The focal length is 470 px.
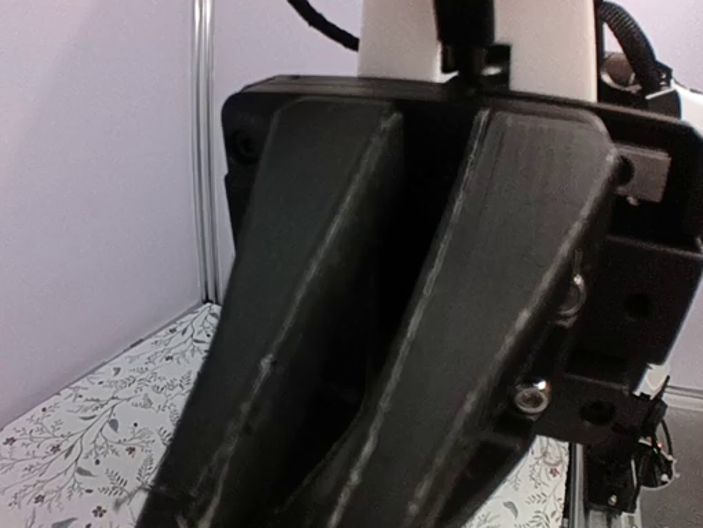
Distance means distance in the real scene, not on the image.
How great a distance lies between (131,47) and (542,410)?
0.788m

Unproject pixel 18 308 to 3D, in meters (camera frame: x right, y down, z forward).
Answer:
(-0.464, 0.065, 0.542)

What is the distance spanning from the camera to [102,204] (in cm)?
66.6

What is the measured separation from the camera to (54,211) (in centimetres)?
58.1

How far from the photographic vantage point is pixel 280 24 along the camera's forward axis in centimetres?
73.2

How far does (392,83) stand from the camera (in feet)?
0.279

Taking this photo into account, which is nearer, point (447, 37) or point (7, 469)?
point (447, 37)

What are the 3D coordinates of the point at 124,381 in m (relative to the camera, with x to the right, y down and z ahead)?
(-0.349, 0.185, 0.656)

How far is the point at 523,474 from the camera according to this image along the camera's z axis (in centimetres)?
52.8

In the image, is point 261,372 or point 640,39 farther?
point 640,39

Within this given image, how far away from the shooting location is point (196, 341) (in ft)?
2.583

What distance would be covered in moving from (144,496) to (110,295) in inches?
14.70

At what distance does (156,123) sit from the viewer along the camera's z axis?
74.3 centimetres

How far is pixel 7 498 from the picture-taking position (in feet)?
1.322

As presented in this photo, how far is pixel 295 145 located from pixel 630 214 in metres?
0.058

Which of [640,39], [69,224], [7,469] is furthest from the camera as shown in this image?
[69,224]

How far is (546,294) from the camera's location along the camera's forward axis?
4.8 centimetres

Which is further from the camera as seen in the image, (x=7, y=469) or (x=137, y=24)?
(x=137, y=24)

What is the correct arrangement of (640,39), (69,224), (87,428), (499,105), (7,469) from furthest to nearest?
(69,224) > (87,428) > (7,469) > (640,39) > (499,105)

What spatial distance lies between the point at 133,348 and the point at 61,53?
19.60 inches

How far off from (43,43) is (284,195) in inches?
26.03

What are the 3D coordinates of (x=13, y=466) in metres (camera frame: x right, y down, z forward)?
(-0.422, 0.263, 0.450)

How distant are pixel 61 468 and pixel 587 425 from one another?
600 mm
